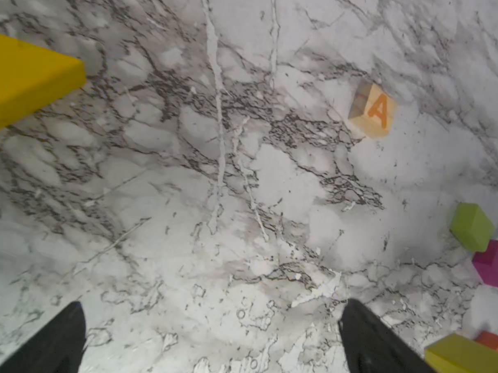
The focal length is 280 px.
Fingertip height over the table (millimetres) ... 70
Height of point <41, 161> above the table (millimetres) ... 0
